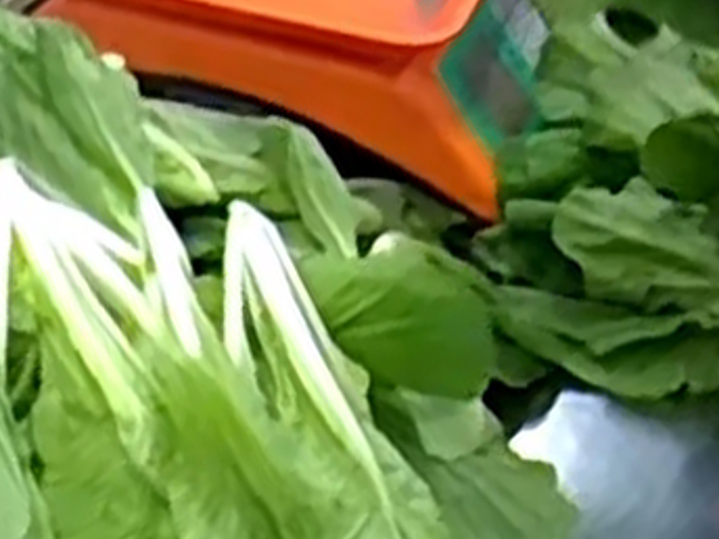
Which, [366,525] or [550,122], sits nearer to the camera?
[366,525]

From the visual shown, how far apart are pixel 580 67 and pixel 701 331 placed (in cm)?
16.7

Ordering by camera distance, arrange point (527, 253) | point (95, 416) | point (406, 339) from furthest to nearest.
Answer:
point (527, 253) > point (406, 339) > point (95, 416)

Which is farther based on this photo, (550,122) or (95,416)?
(550,122)

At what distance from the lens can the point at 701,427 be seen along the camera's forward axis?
710 millimetres

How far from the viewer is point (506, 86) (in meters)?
0.833

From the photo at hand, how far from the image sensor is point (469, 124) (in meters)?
0.779

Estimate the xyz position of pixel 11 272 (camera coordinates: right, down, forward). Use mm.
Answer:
(-107, 1, 486)

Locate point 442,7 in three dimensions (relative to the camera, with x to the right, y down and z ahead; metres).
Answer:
(0.039, -0.124, 0.755)

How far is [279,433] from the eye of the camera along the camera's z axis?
508mm

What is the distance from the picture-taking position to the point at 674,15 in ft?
1.896

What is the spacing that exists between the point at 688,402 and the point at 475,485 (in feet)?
0.544

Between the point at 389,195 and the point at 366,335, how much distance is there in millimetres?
243

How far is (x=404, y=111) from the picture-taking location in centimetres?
77.1

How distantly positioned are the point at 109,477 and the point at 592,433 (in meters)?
0.282

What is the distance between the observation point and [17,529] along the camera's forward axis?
0.417 meters

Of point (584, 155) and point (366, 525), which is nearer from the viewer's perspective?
point (366, 525)

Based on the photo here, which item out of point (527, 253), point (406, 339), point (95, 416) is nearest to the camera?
point (95, 416)

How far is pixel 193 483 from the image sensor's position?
464mm

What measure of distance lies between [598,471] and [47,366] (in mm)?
287

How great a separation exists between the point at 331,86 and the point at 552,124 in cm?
11.6

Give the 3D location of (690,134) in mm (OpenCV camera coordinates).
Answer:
(150, -62, 740)

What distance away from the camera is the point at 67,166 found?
583 millimetres
